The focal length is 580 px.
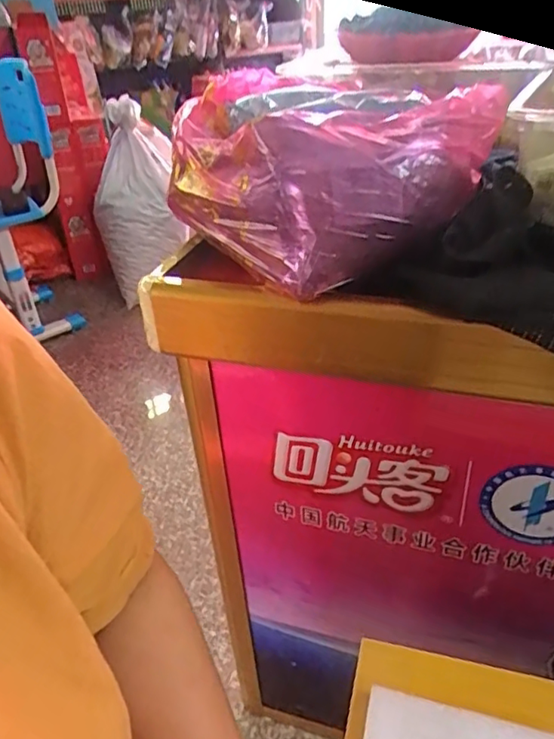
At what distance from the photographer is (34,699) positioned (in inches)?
7.85

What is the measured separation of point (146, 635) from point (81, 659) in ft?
0.415

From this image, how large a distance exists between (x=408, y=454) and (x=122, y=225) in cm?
146.0

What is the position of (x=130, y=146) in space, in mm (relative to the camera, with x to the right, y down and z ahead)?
(-417, -633, 1637)

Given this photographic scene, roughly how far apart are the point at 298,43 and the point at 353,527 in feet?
7.900

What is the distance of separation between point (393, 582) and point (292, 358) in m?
0.299

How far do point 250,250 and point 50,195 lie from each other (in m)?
1.345

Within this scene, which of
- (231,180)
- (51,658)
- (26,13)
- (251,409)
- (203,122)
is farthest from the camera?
(26,13)

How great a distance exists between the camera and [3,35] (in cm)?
159.6

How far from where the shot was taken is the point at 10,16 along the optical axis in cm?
159.1

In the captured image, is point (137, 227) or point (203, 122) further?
point (137, 227)

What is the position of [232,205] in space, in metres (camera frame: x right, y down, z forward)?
(-0.032, -0.119, 0.419)

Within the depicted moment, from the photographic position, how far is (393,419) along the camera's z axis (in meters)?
0.640

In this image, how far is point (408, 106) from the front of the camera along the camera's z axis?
44.3cm

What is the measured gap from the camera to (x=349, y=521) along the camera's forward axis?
0.568 meters

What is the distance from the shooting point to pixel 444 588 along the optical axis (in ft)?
1.949

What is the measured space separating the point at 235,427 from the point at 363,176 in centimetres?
44.0

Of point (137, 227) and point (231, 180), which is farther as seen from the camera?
point (137, 227)

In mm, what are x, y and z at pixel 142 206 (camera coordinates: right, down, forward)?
(-401, -484, 1715)

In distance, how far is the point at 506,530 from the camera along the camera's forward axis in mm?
512

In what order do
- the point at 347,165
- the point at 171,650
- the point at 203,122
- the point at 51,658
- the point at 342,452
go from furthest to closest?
the point at 342,452 → the point at 203,122 → the point at 347,165 → the point at 171,650 → the point at 51,658

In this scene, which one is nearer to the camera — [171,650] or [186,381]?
[171,650]

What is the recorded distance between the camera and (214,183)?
42.9cm
